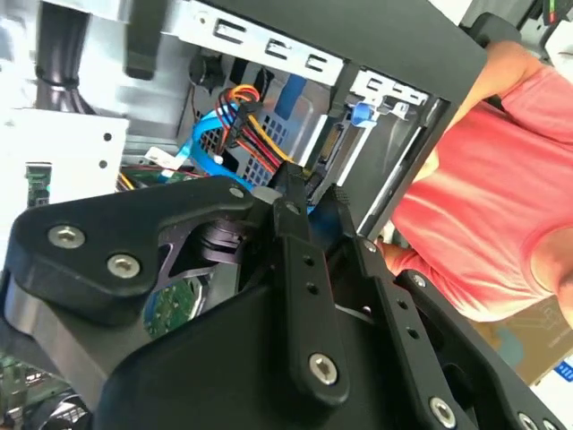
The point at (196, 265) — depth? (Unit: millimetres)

105 millimetres

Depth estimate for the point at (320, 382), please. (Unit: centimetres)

6.0 centimetres

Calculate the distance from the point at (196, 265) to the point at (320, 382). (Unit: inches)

2.2 inches

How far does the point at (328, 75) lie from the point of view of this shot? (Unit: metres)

0.155 metres

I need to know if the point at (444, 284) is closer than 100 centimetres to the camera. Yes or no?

Yes

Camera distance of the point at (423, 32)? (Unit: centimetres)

17.2 centimetres

